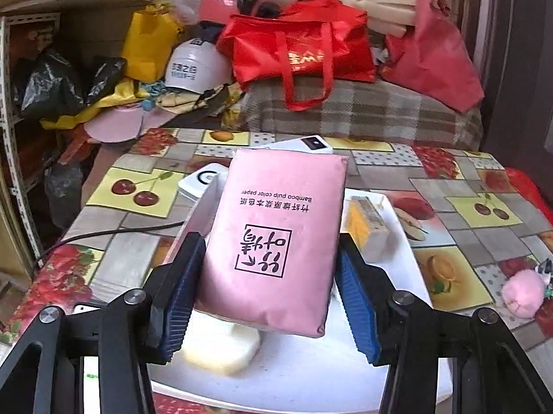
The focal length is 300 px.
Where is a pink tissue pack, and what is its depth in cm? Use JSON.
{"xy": [266, 276], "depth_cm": 9.8}
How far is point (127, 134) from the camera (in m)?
0.77
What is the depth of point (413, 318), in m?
0.07
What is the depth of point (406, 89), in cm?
78.0
